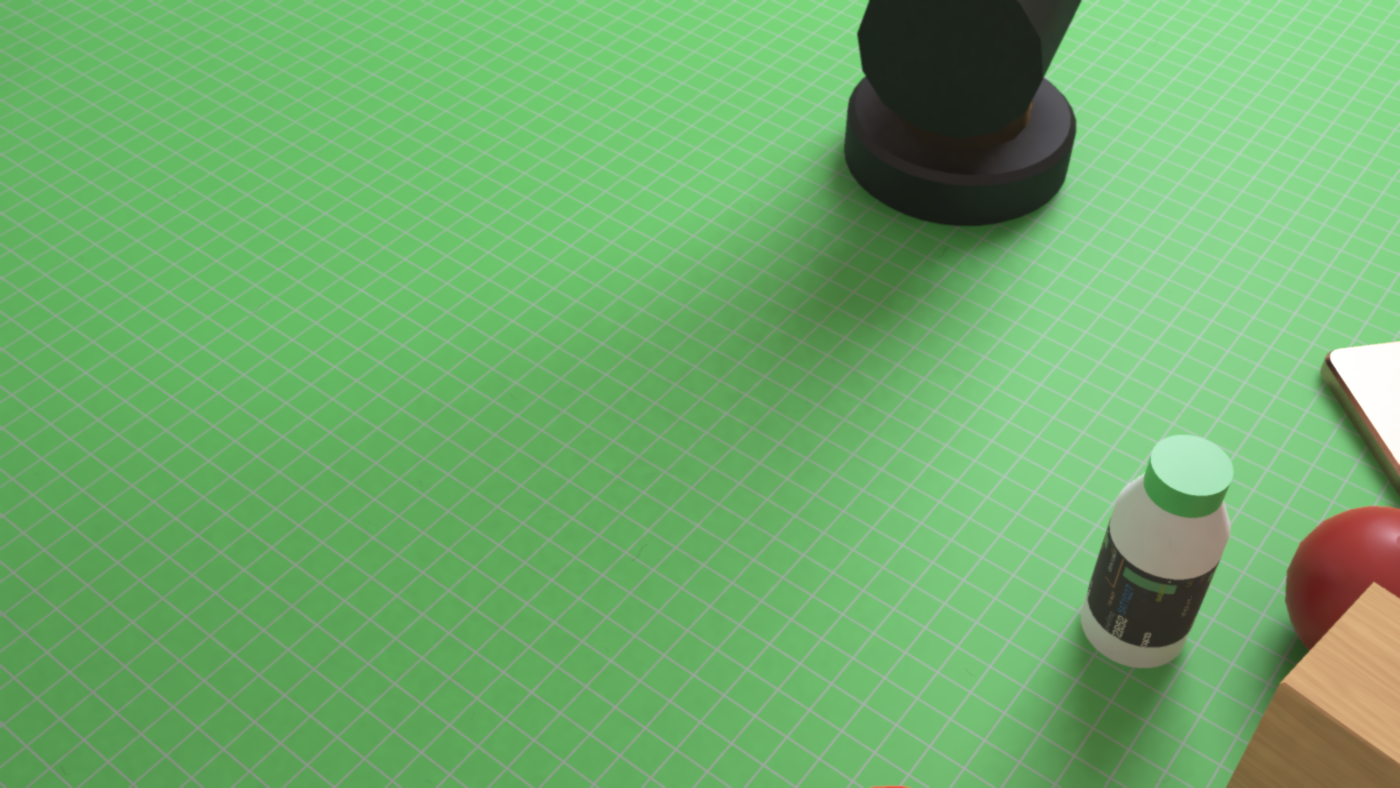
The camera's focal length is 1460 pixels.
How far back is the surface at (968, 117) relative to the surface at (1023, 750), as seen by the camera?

roughly 178 mm

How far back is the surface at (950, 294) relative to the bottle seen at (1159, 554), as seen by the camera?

roughly 209 mm

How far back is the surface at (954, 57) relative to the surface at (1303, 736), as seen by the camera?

roughly 230 mm

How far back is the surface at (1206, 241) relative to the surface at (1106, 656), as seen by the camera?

roughly 184 mm

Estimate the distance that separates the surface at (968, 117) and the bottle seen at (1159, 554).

roughly 289 mm

